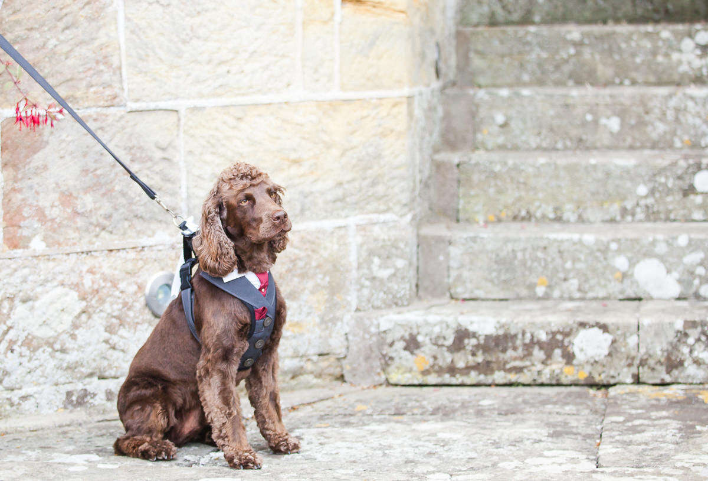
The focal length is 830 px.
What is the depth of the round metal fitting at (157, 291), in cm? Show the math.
Endpoints: (161, 271), (158, 317)
Actual size ≈ 23.1 cm
Size in the image = sqrt((161 - 158)^2 + (317 - 271)^2) = 46 px
Distance = focal length * actual size / size in the image = 830 * 23.1 / 46 = 416.8 cm
